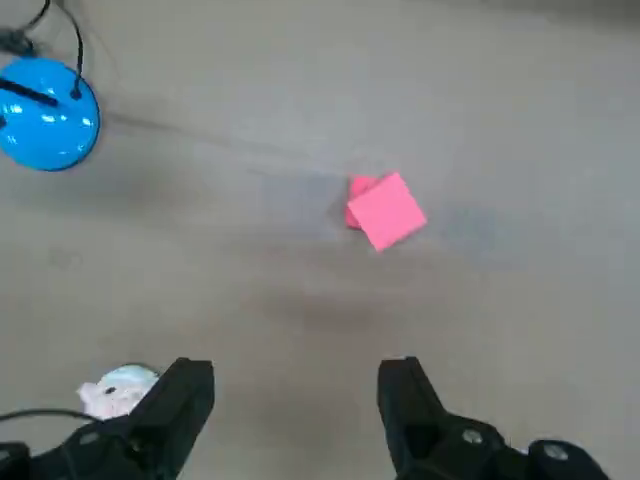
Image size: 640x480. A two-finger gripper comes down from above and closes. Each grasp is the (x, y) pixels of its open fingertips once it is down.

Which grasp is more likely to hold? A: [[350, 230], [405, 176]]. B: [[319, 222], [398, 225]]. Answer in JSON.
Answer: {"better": "A", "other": "finger_hits_object"}

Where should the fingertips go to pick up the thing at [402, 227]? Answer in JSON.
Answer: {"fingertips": [[351, 230], [414, 191]]}

